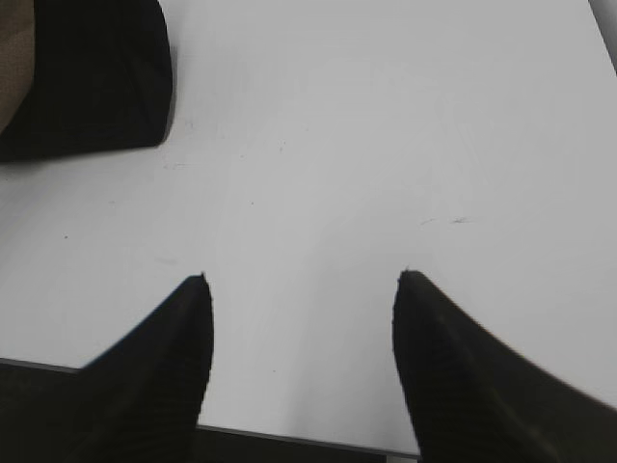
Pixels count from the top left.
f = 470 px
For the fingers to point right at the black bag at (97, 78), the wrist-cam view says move up.
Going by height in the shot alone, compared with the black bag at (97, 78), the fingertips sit lower.
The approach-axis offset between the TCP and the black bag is 298 mm.
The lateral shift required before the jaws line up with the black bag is 161 mm left.
